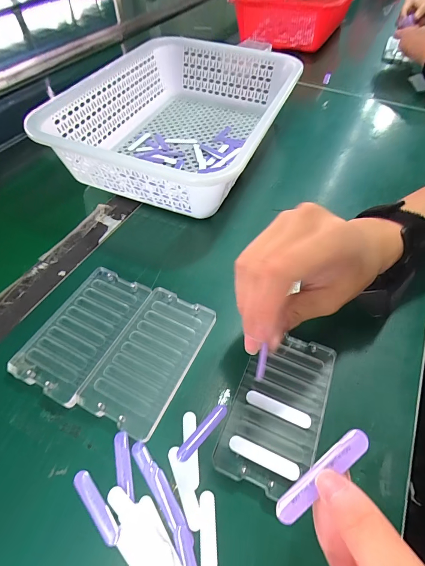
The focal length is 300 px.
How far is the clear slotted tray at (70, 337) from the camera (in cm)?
27.6
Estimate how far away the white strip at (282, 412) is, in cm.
23.0
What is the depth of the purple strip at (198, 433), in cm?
22.9
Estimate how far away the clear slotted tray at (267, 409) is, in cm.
23.9
